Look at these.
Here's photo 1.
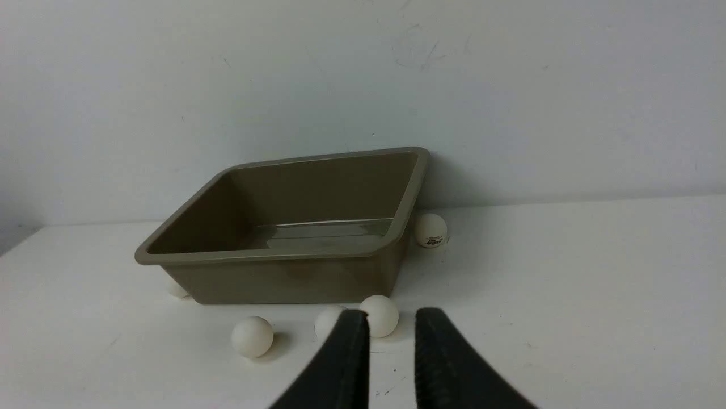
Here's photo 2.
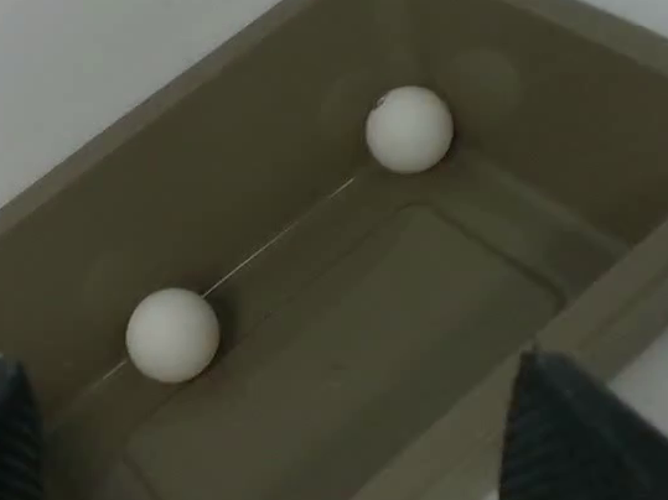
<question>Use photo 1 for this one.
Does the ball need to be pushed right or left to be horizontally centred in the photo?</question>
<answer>right</answer>
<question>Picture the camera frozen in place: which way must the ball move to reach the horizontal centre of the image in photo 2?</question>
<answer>right</answer>
